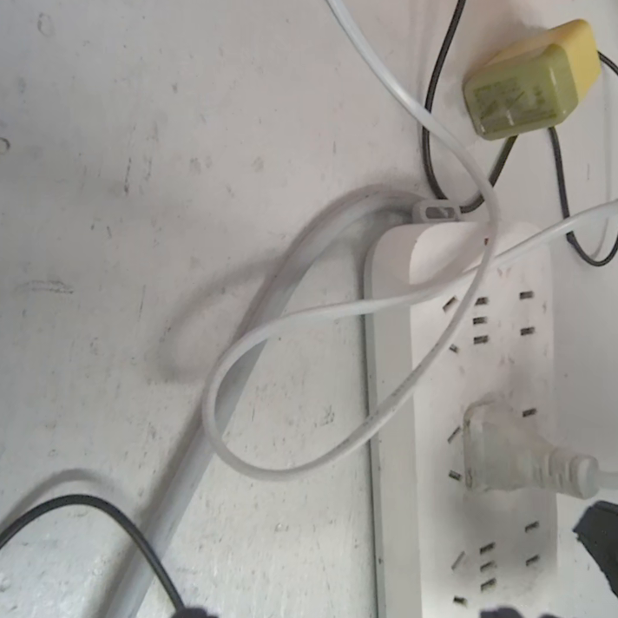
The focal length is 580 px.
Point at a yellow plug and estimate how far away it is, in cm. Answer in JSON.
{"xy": [525, 89], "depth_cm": 24.3}
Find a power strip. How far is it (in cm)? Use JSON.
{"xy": [468, 548], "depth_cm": 21.0}
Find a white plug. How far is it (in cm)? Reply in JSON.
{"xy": [514, 458], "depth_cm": 19.7}
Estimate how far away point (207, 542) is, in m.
0.179
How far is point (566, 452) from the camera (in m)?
0.194
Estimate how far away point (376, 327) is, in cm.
20.8
